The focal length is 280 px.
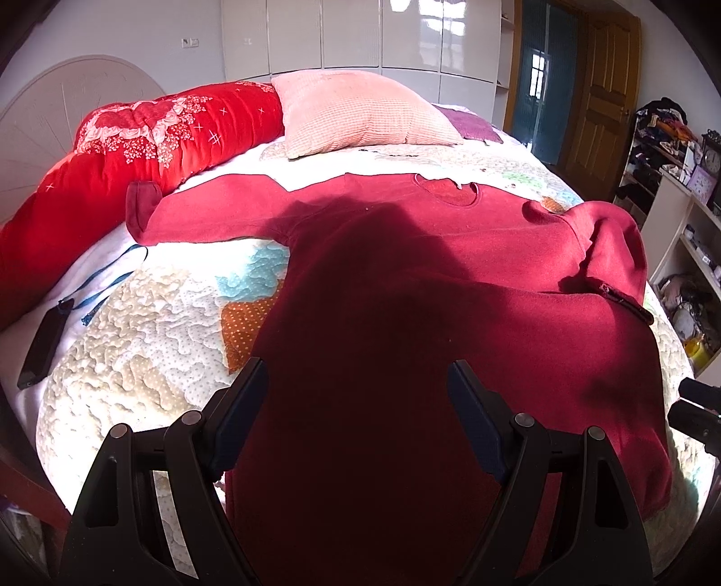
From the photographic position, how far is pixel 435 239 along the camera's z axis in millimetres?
275

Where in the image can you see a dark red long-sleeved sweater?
(406, 289)

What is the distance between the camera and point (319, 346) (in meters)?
0.18

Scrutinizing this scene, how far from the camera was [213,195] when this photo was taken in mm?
317

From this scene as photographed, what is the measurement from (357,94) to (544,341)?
552mm

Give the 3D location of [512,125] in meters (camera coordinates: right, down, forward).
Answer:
(1.535, -1.670, 2.042)

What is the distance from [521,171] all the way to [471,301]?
1.585 ft

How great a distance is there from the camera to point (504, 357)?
172 mm

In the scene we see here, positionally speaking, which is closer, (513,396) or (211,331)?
(513,396)

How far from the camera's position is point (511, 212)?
1.141 ft

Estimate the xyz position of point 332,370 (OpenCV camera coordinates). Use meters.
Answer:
(-0.015, 0.047, 0.170)

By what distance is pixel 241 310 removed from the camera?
8.92 inches

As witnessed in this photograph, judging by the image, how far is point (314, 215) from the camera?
29.8cm

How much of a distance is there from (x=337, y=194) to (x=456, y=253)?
19.1cm

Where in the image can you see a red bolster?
(135, 149)

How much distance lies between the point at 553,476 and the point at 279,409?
0.576 ft

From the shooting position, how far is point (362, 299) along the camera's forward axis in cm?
21.0

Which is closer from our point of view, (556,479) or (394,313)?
(556,479)

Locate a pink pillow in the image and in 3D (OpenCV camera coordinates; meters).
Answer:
(361, 113), at (0.009, -0.363, 0.468)

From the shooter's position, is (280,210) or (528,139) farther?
(528,139)

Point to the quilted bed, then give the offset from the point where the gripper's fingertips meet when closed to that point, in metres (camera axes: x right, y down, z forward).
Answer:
(149,361), offset (-0.169, 0.019, 0.046)

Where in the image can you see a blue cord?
(118, 281)
